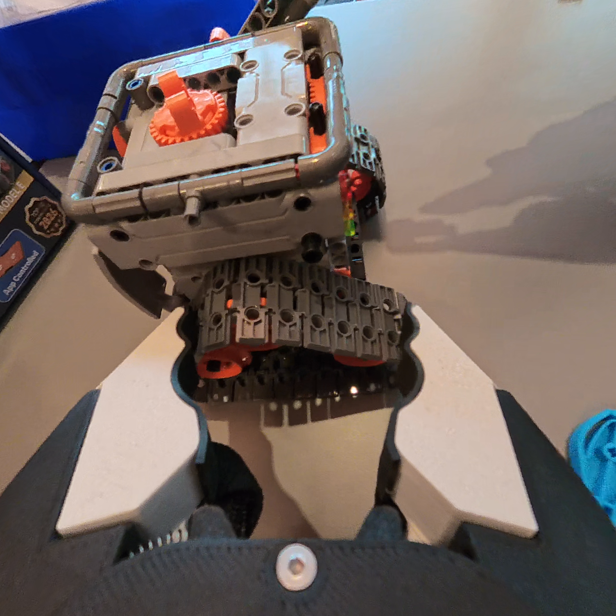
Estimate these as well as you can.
(1) Find the depth of pixel 470,160. Answer in meters. Roughly is fine.
Solution: 0.24 m
(2) What's the distance from my viewpoint to pixel 218,329? Answer in meters. Roughly is fine.
Solution: 0.12 m
(3) Depth-wise, which is further back, pixel 422,540 or pixel 405,2?
Solution: pixel 405,2
(4) How far does the camera sit from pixel 207,97? Answer in meters. Roughly is fine.
Solution: 0.13 m
(5) Which is the more faraway one, pixel 252,290 or pixel 397,465?
Solution: pixel 252,290
(6) How far is pixel 405,2 away from pixel 397,465? Answer in meters. Roughly is fine.
Solution: 0.45 m
